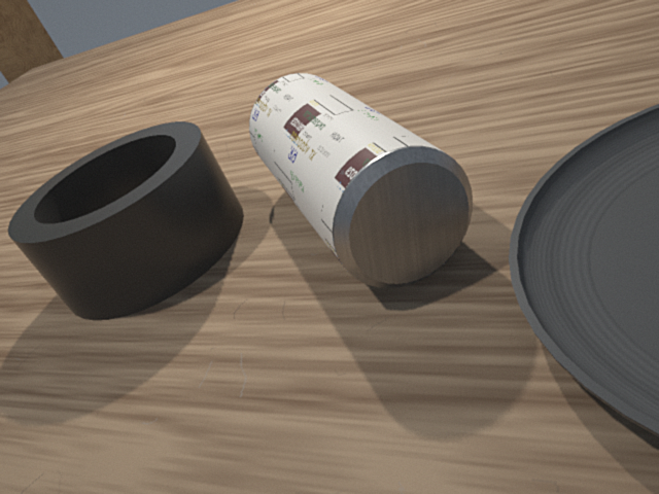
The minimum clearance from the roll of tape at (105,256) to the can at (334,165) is 2.0 cm.
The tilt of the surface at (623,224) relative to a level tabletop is 0 deg.
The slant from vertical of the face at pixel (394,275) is 0 deg.
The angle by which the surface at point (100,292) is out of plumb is 0 deg.
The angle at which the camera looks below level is 33 deg.
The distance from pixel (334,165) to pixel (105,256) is 11.5 cm.
